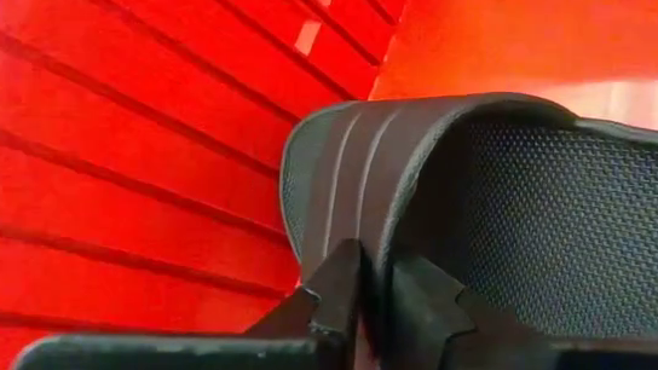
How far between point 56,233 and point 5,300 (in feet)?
0.100

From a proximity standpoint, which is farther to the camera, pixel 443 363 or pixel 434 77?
pixel 434 77

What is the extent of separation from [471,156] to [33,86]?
0.172m

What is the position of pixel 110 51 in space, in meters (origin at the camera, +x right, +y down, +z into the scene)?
(-0.095, -0.058, 0.171)

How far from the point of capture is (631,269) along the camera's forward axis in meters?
0.125

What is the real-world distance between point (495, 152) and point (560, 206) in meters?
0.029

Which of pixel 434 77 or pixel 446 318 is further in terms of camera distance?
pixel 434 77

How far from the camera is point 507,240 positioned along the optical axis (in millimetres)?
143

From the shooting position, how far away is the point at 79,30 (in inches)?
6.41

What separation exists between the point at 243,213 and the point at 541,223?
149mm

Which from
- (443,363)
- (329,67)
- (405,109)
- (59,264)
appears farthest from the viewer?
(329,67)

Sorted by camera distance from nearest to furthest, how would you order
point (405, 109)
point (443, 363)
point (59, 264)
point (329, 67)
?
point (443, 363)
point (405, 109)
point (59, 264)
point (329, 67)

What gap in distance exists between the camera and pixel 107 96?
0.173m

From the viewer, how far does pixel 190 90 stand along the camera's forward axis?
0.196 m

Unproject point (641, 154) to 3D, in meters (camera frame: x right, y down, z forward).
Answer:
(0.102, -0.010, 0.125)

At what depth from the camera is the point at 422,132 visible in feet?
0.312

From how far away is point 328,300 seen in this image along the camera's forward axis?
0.068 meters

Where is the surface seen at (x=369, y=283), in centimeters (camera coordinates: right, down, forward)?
(1.0, 2.4, 9.4)

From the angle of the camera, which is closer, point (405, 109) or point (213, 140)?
point (405, 109)

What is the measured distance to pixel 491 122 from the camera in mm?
139

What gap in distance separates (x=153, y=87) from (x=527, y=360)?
0.188 meters

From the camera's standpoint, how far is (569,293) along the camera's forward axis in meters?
0.133

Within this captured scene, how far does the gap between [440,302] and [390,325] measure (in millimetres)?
22
